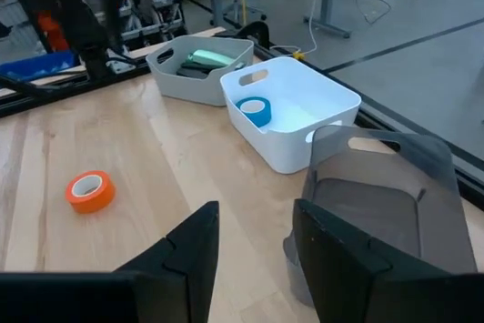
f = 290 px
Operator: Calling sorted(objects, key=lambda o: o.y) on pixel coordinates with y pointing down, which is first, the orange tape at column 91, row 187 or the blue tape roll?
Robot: the blue tape roll
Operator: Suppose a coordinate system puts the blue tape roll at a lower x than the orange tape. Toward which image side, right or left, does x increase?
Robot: left
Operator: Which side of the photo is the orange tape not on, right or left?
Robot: right
